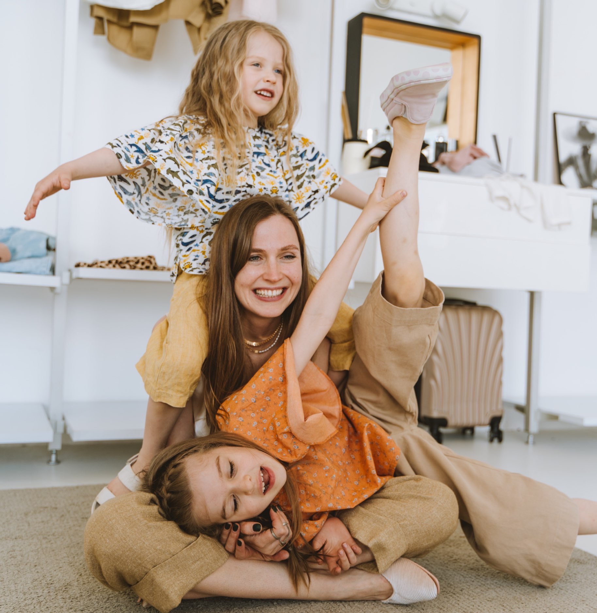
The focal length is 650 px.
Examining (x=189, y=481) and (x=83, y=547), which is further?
(x=83, y=547)

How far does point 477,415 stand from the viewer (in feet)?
7.38

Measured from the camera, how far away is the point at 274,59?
4.67 feet

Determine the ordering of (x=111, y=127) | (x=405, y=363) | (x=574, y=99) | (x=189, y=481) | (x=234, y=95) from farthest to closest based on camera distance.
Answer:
(x=574, y=99) > (x=111, y=127) > (x=234, y=95) > (x=405, y=363) > (x=189, y=481)

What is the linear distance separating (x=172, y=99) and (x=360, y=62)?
0.69m

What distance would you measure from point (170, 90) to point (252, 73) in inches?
34.2

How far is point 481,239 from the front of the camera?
208cm

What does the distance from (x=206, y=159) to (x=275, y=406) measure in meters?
0.57

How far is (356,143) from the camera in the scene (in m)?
2.17

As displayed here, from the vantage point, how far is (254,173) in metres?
1.37

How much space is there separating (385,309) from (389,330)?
4 cm

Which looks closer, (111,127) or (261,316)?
(261,316)

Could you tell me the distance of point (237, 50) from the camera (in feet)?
4.60

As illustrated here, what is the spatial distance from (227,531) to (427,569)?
1.32 ft

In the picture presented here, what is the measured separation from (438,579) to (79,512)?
0.78 m

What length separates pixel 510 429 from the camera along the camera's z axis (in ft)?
8.62

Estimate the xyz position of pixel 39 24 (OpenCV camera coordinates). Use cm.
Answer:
(-80, -87, 200)

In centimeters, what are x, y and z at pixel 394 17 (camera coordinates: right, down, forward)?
(36, -110, 247)

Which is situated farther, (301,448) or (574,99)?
(574,99)

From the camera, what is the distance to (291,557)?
960 mm

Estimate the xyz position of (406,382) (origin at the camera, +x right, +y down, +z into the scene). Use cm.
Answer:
(19, 13, 113)

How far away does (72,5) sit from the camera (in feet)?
5.87

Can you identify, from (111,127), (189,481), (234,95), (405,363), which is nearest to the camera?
(189,481)
